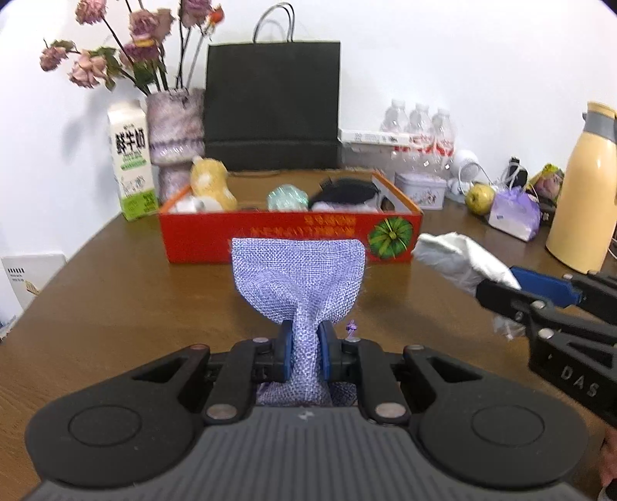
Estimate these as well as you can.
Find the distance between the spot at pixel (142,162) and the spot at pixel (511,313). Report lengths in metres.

Around 0.583m.

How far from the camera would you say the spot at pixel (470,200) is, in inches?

Around 21.8in.

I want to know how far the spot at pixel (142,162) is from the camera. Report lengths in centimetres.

Around 46.4cm.

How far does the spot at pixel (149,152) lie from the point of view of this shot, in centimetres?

Around 46.6cm.

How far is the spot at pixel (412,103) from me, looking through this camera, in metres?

Around 0.584m.

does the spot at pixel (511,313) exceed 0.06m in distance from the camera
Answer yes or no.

Yes.

